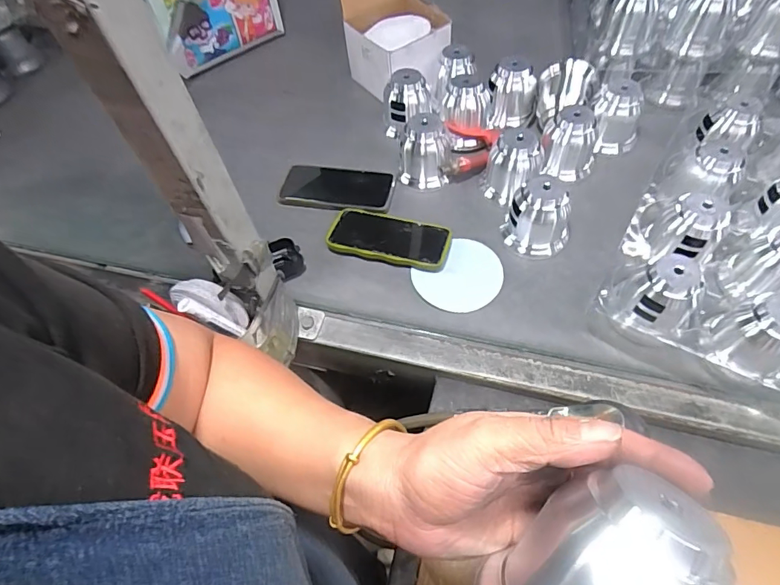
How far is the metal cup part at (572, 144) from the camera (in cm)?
67.0
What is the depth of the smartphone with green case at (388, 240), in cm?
62.4
